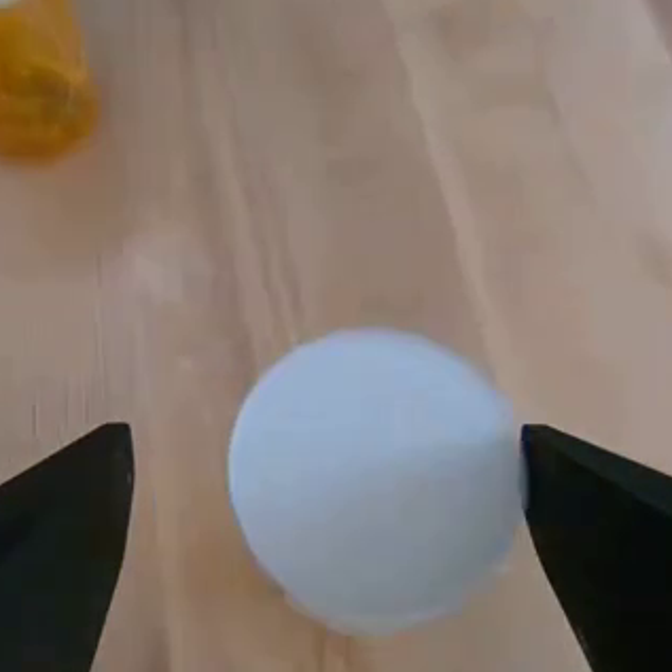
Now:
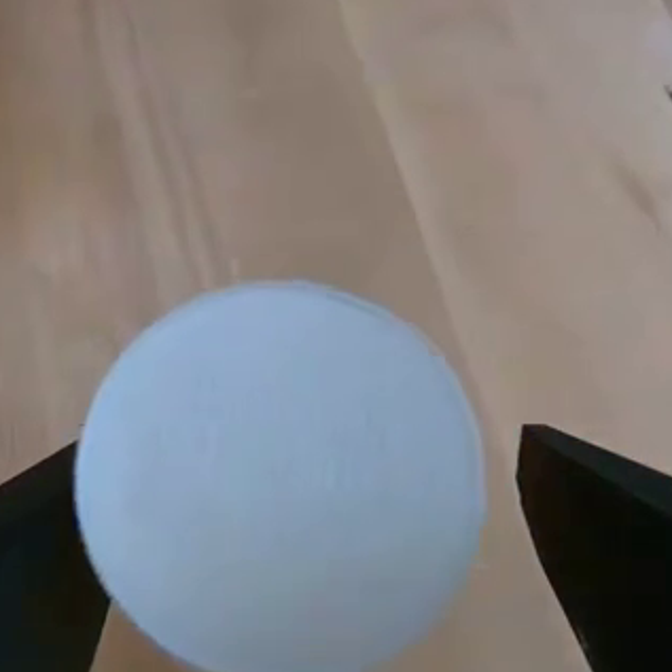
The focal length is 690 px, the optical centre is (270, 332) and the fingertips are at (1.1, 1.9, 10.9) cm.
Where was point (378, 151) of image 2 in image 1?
[437, 213]
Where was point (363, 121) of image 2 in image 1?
[425, 186]
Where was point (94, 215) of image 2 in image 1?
[191, 249]
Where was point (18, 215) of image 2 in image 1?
[127, 245]
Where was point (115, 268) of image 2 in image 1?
[208, 295]
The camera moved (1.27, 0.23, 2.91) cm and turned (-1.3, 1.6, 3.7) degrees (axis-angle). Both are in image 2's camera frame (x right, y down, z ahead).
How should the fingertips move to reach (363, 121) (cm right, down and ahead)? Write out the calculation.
In image 1: (425, 186)
Lens distortion: small
Without the rotation = (425, 186) rotated by (1.3, -1.6, -3.7) degrees = (395, 161)
Parallax in y = 161 - 121 = 40 px
Pixels from centre = 161 - 332 = -171 px
Depth = (focal length × move down - pixels from centre × move ahead) / parallax = (690 × 0.23 - (-171) × 2.91) / 40 = (158.7 - (-497.61)) / 40 = 656.31 / 40 = 16.4 cm
Right of the camera = (x - centre x) × depth / focal length = (363 - 270) × 16.4 / 690 = 2.2 cm
Down from the camera = (y - centre y) × depth / focal length = (121 - 332) × 16.4 / 690 = -5.0 cm
From the fingertips = (right, down, depth) - fingertips = (2.2, -5.0, 16.4) - (1.1, 1.9, 10.9) = (1.1, -6.9, 5.5) cm
Would closing now pinch that exact spot? no
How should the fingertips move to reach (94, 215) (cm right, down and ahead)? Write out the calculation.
In image 1: (191, 249)
Lens distortion: small
Without the rotation = (191, 249) rotated by (1.3, -1.6, -3.7) degrees = (165, 239)
Parallax in x = 165 - 94 = 71 px
Pixels from centre = 165 - 270 = -105 px
Depth = (focal length × move right - pixels from centre × move ahead) / parallax = (690 × 1.27 - (-105) × 2.91) / 71 = (876.3 - (-305.55)) / 71 = 1181.85 / 71 = 16.6 cm
Right of the camera = (x - centre x) × depth / focal length = (94 - 270) × 16.6 / 690 = -4.2 cm
Down from the camera = (y - centre y) × depth / focal length = (215 - 332) × 16.6 / 690 = -2.8 cm
From the fingertips = (right, down, depth) - fingertips = (-4.2, -2.8, 16.6) - (1.1, 1.9, 10.9) = (-5.3, -4.7, 5.7) cm
Would closing now pinch that exact spot? no
